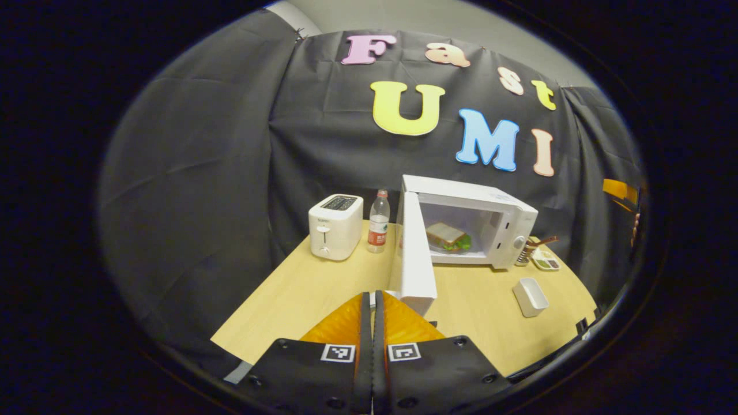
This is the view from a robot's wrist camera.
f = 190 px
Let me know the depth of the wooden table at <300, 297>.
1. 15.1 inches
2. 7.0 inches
1.
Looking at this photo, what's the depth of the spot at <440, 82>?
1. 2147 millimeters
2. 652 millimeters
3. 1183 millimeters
2.
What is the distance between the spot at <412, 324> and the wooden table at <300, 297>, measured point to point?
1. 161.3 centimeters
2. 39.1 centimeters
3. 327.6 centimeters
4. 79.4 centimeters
2.
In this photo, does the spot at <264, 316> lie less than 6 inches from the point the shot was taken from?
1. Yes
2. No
2.
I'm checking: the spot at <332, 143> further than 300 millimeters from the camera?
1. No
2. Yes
2.
